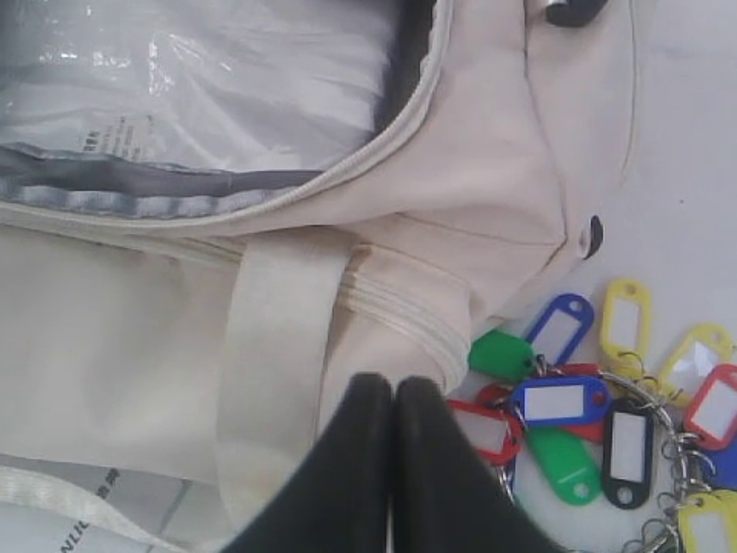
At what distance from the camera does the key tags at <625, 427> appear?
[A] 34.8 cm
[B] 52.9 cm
A
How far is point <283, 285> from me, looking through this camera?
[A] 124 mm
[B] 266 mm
B
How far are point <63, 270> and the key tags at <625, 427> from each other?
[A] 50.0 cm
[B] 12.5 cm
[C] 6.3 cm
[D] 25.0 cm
D
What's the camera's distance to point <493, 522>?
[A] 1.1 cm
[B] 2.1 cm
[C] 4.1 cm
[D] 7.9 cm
D
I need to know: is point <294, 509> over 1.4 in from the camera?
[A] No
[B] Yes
B
